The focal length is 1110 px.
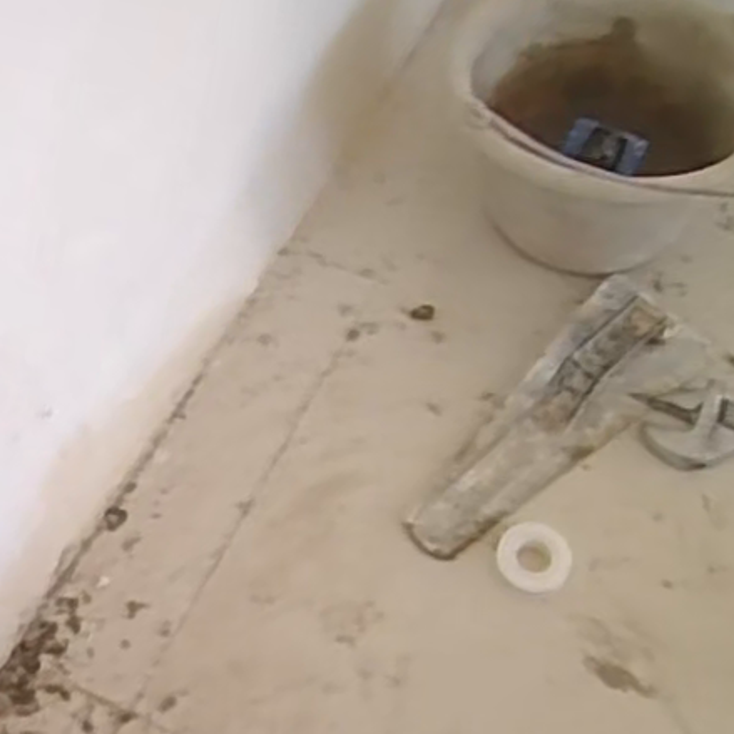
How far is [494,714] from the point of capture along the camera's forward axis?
0.713m

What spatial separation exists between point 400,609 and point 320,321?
0.249 meters

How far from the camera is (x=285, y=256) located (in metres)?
0.936

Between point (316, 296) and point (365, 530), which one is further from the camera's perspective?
point (316, 296)

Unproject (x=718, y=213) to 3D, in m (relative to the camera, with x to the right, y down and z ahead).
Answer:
(0.309, -0.135, 0.958)

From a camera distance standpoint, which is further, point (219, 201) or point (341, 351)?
point (341, 351)

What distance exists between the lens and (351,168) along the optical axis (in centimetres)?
99.1

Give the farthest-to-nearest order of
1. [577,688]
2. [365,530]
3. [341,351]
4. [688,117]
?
1. [688,117]
2. [341,351]
3. [365,530]
4. [577,688]

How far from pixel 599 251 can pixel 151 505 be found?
0.384 metres

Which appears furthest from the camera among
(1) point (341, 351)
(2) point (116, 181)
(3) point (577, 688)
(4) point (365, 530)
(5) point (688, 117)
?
(5) point (688, 117)

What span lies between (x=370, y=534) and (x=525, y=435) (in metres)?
0.139

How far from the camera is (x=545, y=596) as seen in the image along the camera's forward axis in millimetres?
757

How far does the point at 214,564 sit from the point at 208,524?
0.102ft

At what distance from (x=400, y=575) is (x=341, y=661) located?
0.071 m

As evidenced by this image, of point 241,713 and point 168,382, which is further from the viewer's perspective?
point 168,382

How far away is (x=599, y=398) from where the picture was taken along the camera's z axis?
0.858 meters

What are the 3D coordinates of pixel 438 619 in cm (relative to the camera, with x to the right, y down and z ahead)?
(4.9, 17.0, 75.4)

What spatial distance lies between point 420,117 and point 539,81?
0.130 m

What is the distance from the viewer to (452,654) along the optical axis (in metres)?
0.740

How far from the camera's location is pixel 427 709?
0.723 metres

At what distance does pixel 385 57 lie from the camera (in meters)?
1.030

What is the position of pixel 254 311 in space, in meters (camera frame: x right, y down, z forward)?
(-0.091, -0.045, 0.899)

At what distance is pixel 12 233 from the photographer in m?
0.568
